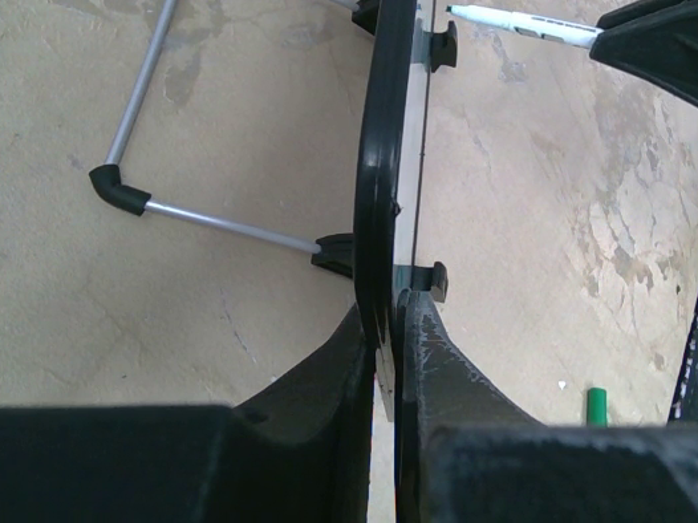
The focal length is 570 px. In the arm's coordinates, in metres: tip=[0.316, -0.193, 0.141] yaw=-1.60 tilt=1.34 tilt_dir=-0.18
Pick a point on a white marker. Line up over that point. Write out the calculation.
White marker: at (567, 32)
Going straight down, the gripper lands at: (246, 379)
Offset right in the picture ~ 0.092 m
Offset up in the picture ~ 0.151 m
Picture right, in the arm's axes = (cos(yaw), sin(yaw)) = (cos(-1.60), sin(-1.60)) = (-0.029, -1.000)
Picture up, in the arm's axes = (-sin(yaw), cos(yaw)) = (1.000, -0.029)
Move = offset right * picture right + offset up * picture up = 0.092 * (-0.029, -1.000) + 0.151 * (1.000, -0.029) = (0.148, -0.096) m
New position = tip + move = (0.316, -0.193) + (0.148, -0.096) = (0.464, -0.289) m
Length of the move = sqrt(0.148**2 + (-0.096)**2) = 0.176 m
Lined up before the move (within 0.02 m)? 0.176 >= 0.02, so no
